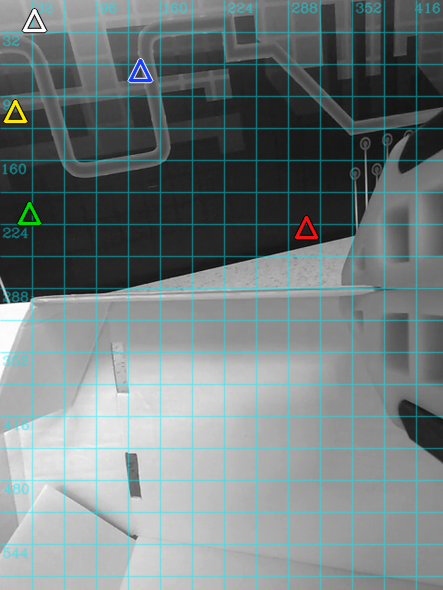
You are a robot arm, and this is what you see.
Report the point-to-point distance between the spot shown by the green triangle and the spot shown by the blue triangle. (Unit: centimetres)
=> 21.5 centimetres
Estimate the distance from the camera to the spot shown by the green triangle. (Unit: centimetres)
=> 43.3 centimetres
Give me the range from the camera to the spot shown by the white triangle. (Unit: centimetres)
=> 37.9 centimetres
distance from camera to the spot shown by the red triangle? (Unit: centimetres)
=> 53.6 centimetres
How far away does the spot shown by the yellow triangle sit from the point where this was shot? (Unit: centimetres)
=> 39.8 centimetres
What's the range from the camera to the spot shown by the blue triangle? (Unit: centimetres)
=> 41.8 centimetres
